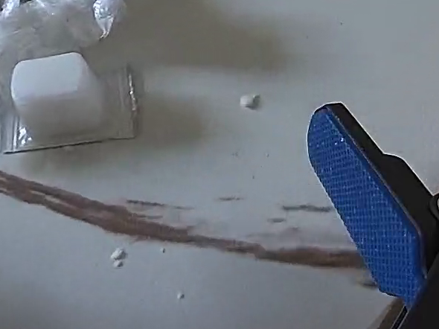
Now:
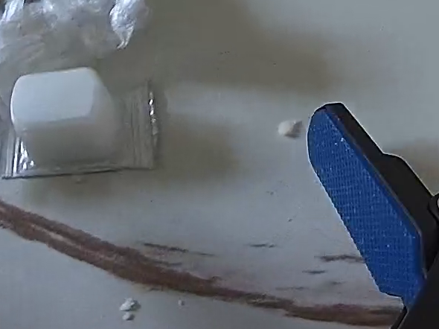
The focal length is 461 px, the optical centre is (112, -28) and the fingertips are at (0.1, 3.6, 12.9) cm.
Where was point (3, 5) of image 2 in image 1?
[1, 5]
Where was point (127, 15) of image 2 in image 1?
[107, 8]
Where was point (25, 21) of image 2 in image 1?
[21, 16]
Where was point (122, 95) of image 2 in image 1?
[106, 78]
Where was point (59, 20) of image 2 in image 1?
[50, 15]
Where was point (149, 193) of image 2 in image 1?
[131, 158]
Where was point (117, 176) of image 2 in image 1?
[103, 146]
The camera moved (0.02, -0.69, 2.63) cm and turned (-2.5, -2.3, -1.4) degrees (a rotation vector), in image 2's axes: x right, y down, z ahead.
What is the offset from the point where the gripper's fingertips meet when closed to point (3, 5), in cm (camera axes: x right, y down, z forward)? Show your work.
Same point in image 1: (1, 5)
Lens distortion: small
Without the rotation = (1, 5) rotated by (2.5, 2.3, 1.4) degrees = (20, -18)
Disparity in y = -18 - 5 = -23 px
Pixels from centre = -18 - (-28) = 10 px
Depth = (focal length × move down - pixels from centre × move ahead) / disparity = (461 × (-0.69) - 10 × 2.63) / (-23) = (-318.09 - 26.3) / (-23) = -344.39 / (-23) = 15.0 cm
Right of the camera = (x - centre x) × depth / focal length = (3 - 112) × 15.0 / 461 = -3.5 cm
Down from the camera = (y - centre y) × depth / focal length = (5 - (-28)) × 15.0 / 461 = 1.1 cm
From the fingertips = (right, down, depth) - fingertips = (-3.5, 1.1, 15.0) - (0.1, 3.6, 12.9) = (-3.6, -2.5, 2.1) cm
If I closed now, would that point be between the fingertips? no
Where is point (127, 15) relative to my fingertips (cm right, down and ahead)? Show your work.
Same point in image 1: (107, 8)
Lens distortion: small
Without the rotation = (107, 8) rotated by (2.5, 2.3, 1.4) degrees = (125, -12)
Disparity in y = -12 - 15 = -27 px
Pixels from centre = -12 - (-28) = 16 px
Depth = (focal length × move down - pixels from centre × move ahead) / disparity = (461 × (-0.69) - 16 × 2.63) / (-27) = (-318.09 - 42.08) / (-27) = -360.17 / (-27) = 13.3 cm
Right of the camera = (x - centre x) × depth / focal length = (127 - 112) × 13.3 / 461 = 0.4 cm
Down from the camera = (y - centre y) × depth / focal length = (15 - (-28)) × 13.3 / 461 = 1.2 cm
From the fingertips = (right, down, depth) - fingertips = (0.4, 1.2, 13.3) - (0.1, 3.6, 12.9) = (0.3, -2.4, 0.4) cm
If I closed now, would that point be between the fingertips? no
